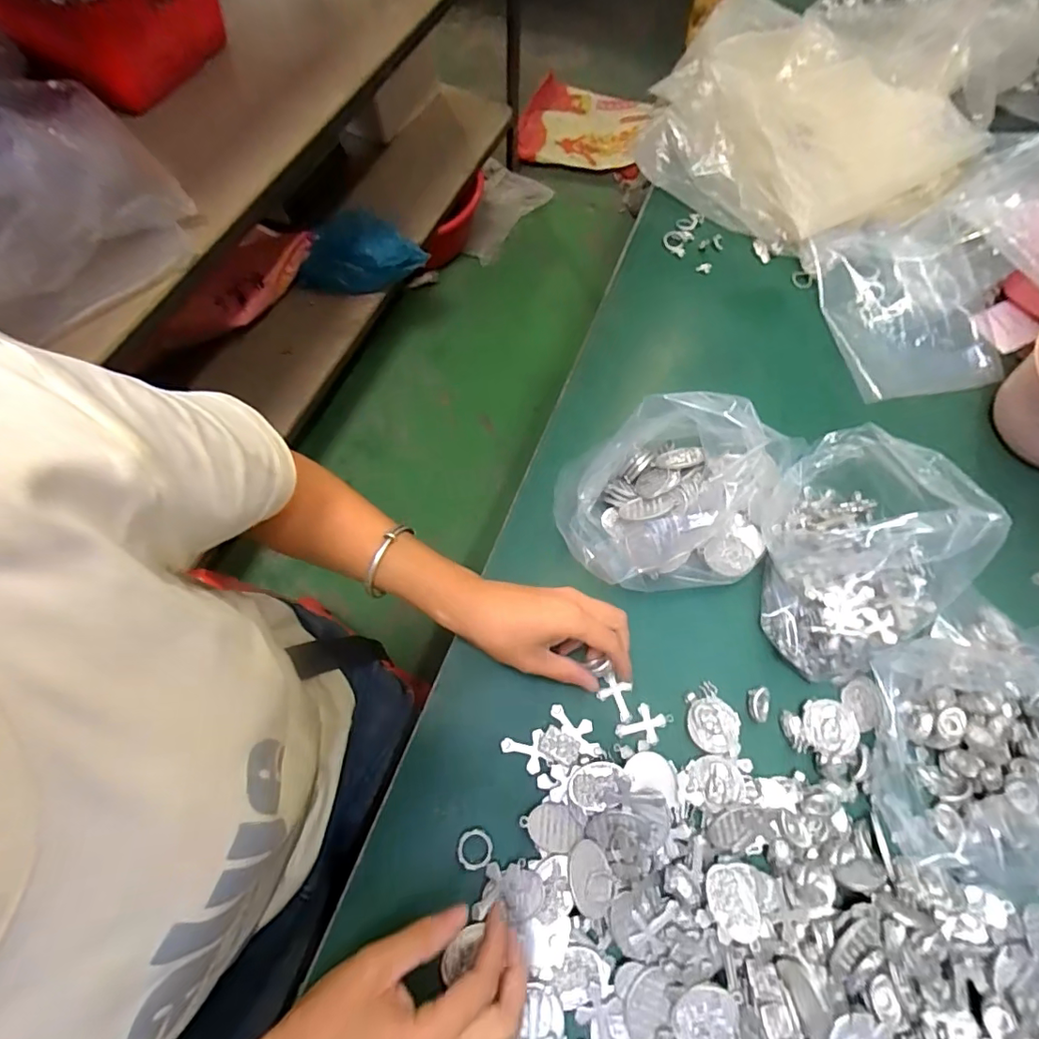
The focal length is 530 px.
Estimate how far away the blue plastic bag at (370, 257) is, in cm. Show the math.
Edge pixels: (306, 258), (428, 258)
Physical span: about 26.8 cm
Span in pixels = 428 - 306 = 122 px
Distance from the camera = focal length * physical span / span in pixels = 530 * 26.8 / 122 = 116.4 cm
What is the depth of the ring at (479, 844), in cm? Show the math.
Edge pixels: (475, 827), (475, 871)
Physical span: about 3.0 cm
Span in pixels = 871 - 827 = 44 px
Distance from the camera = focal length * physical span / span in pixels = 530 * 3.0 / 44 = 36.1 cm
